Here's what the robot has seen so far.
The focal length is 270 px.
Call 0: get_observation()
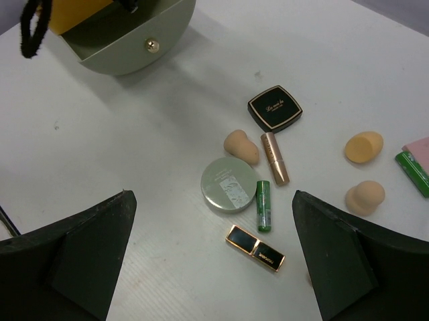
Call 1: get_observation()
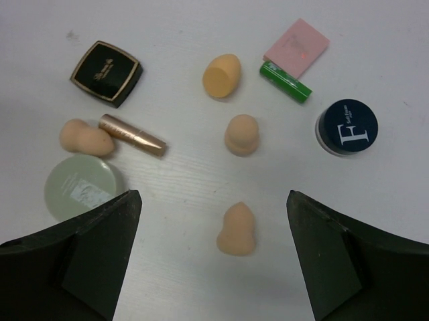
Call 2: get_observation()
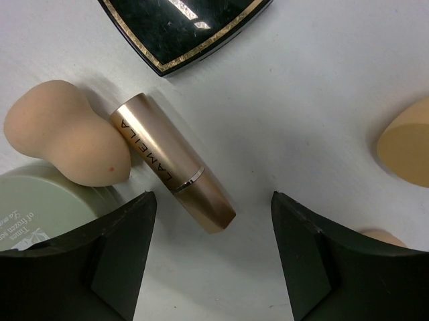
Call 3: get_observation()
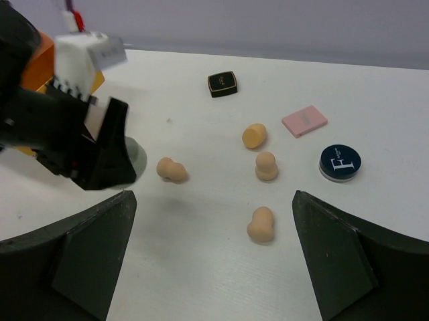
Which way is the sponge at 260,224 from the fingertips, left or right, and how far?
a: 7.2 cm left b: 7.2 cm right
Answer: b
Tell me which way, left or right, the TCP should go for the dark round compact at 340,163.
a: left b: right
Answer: b
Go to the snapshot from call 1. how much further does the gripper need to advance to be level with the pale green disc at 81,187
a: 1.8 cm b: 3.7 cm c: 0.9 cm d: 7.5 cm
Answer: d
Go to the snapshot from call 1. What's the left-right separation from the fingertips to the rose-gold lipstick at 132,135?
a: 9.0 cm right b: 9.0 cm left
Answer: b
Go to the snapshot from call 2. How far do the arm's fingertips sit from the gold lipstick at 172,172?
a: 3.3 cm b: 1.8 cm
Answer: a
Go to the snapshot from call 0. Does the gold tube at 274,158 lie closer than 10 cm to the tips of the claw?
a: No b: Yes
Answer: a
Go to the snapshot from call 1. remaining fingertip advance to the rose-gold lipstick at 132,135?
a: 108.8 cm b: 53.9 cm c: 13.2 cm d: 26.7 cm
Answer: c
